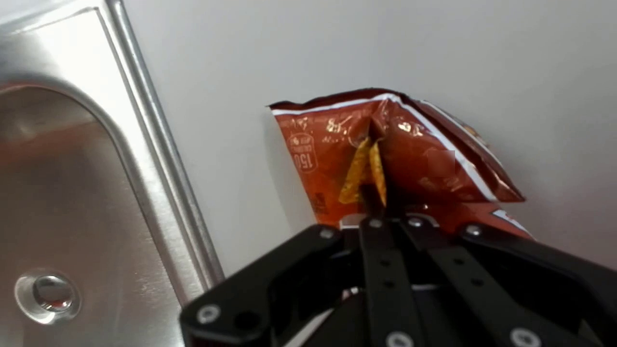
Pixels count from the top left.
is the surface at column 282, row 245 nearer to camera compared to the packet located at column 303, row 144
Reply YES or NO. YES.
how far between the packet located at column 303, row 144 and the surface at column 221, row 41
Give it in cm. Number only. 7.6
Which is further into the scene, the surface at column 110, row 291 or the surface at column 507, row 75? surface at column 110, row 291
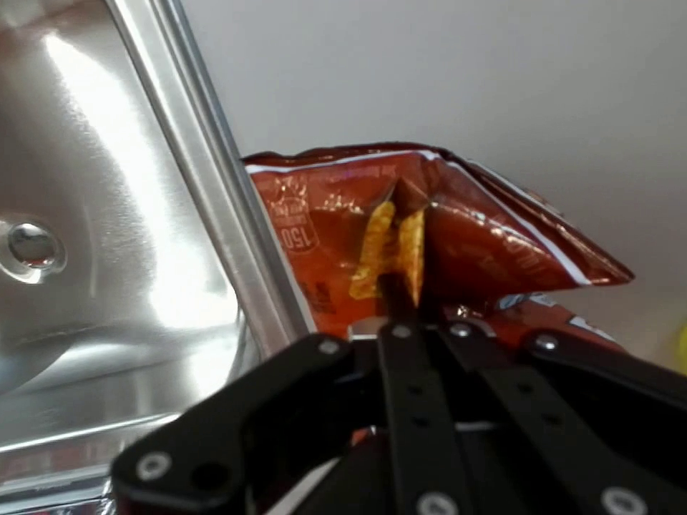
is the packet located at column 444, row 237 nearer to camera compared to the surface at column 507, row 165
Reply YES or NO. YES.
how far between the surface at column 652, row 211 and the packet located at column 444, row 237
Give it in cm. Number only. 19.6
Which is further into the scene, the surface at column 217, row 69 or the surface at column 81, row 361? surface at column 81, row 361
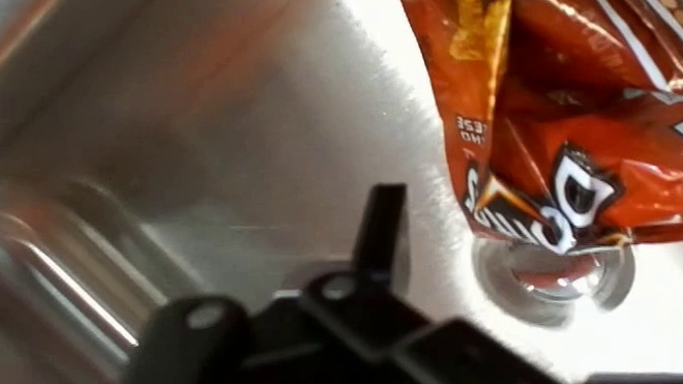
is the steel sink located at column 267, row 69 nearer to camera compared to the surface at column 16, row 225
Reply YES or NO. YES.
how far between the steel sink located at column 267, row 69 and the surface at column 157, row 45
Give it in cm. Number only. 3.8
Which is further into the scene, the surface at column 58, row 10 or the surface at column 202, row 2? surface at column 202, row 2
